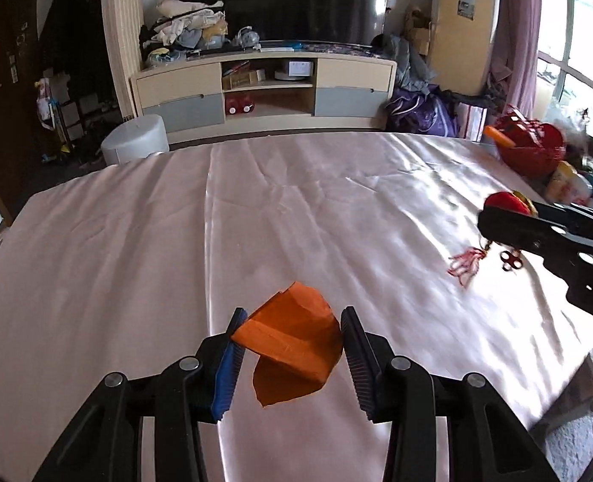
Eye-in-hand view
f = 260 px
From point (285,422), how far is point (351,448) in m? Round it. Number only. 0.05
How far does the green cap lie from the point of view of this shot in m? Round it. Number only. green cap not found
Give a pixel on an orange folded paper, and its distance along the optical axis in m. (291,336), 0.09 meters
